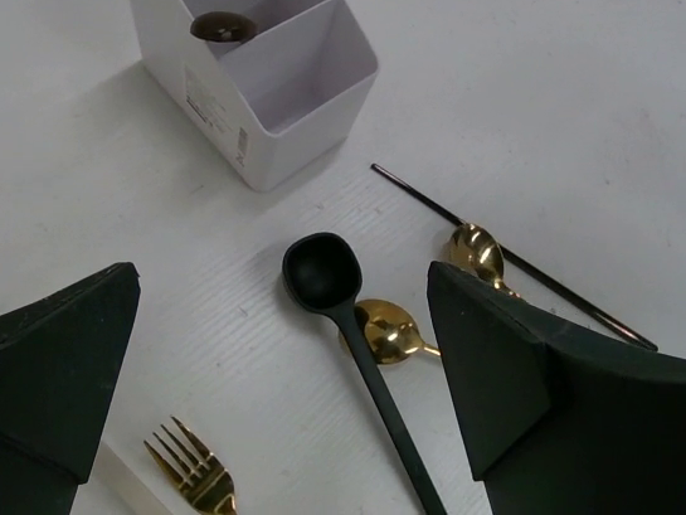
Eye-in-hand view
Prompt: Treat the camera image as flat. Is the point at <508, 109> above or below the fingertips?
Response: above

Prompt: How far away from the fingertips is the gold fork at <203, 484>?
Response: around 163 millimeters

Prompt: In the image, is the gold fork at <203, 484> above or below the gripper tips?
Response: below

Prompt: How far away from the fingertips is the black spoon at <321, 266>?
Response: around 153 millimeters

